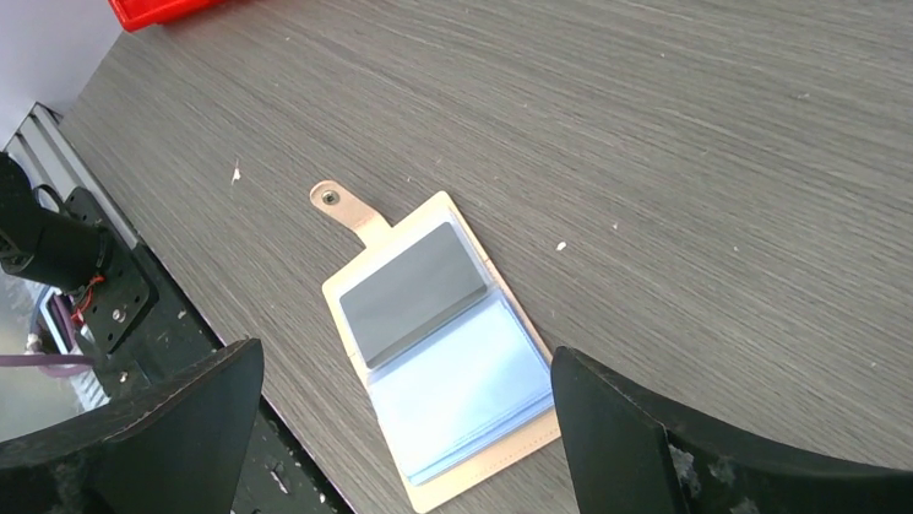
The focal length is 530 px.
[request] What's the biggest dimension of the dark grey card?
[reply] 3.4 in.
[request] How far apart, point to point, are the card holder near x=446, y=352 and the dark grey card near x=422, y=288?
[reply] 1.7 in.
